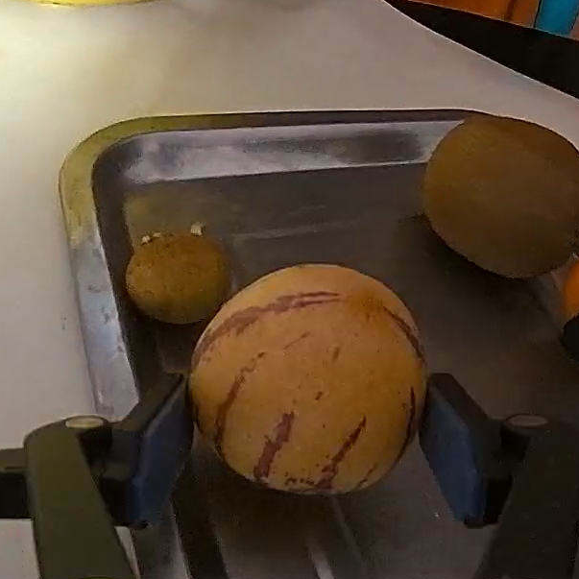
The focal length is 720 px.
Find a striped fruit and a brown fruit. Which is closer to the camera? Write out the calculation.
Striped fruit: at (306, 383), depth ≈ 13.1 cm
Brown fruit: at (509, 192), depth ≈ 22.6 cm
Comparison: 13.1 < 22.6
Closer: striped fruit
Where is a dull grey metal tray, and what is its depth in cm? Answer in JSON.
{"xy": [285, 188], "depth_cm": 26.2}
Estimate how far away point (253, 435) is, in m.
0.132
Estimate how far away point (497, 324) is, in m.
0.231
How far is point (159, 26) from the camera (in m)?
0.344
